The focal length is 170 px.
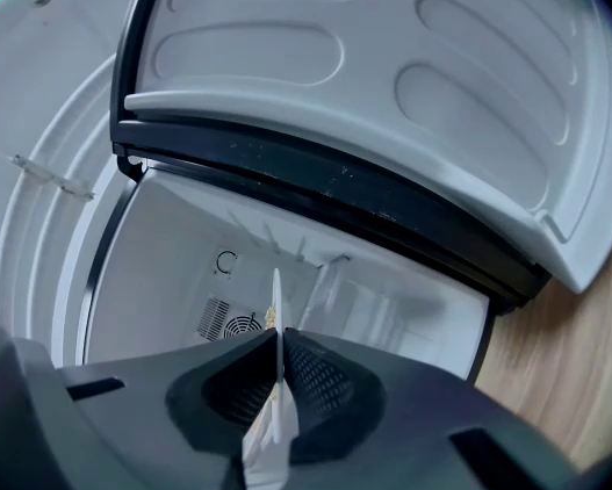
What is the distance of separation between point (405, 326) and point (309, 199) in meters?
0.27

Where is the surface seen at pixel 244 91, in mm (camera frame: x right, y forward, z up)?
(-32, 76, 87)

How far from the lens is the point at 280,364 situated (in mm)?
100

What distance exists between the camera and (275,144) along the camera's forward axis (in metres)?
0.09

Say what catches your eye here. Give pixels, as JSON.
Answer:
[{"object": "plate", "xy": [278, 310]}]

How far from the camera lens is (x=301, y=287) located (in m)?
0.33

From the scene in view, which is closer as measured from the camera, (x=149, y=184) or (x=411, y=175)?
(x=411, y=175)

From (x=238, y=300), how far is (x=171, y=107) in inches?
12.50

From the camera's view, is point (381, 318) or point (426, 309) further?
point (381, 318)

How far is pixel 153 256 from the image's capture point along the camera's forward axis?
188 mm

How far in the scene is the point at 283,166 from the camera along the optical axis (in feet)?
0.31

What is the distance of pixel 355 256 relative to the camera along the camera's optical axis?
16.3 centimetres

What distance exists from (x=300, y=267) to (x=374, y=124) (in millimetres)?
280

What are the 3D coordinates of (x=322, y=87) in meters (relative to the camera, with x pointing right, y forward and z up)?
(0.011, 0.074, 0.082)

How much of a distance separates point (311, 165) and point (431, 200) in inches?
2.85

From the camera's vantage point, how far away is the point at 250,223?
186mm

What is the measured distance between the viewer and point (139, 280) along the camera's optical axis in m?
0.17

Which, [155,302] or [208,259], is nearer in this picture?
[155,302]
